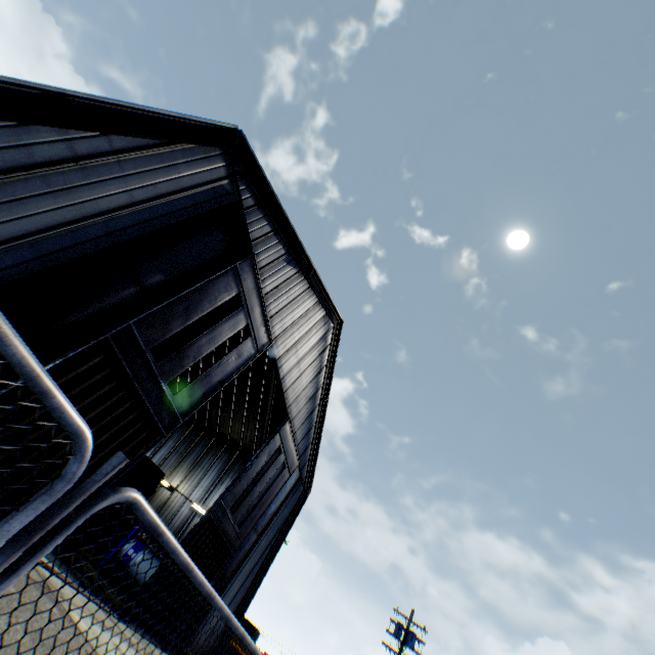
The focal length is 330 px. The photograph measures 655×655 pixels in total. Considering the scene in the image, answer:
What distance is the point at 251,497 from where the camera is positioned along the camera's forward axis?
17906mm

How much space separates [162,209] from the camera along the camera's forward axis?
9906 mm

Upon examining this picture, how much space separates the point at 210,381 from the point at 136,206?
6.84 meters

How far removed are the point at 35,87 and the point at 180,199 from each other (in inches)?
157

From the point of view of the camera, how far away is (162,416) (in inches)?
456

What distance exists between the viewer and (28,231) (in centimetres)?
743

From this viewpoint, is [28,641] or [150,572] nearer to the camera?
[28,641]

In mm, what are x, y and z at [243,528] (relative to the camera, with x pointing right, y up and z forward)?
(-4637, -11044, 17984)

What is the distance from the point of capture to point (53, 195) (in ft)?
25.1

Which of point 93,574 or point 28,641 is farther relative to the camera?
point 93,574

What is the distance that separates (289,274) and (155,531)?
48.5 feet

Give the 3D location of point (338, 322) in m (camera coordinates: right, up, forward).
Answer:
(0.72, 0.31, 21.83)

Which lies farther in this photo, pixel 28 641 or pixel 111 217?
pixel 111 217

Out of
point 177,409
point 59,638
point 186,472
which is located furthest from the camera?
point 186,472

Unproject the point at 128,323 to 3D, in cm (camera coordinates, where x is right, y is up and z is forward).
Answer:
(-587, 11, 966)

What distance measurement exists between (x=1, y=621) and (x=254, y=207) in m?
12.4

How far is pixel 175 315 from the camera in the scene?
11039mm

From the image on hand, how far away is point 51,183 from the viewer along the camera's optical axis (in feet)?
24.8

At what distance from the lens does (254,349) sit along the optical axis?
14992 millimetres

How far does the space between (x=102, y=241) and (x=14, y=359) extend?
9440mm

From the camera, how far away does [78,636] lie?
6.89m

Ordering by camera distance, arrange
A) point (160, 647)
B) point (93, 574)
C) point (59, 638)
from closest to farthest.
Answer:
point (59, 638), point (160, 647), point (93, 574)

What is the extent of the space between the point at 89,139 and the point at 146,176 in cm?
151
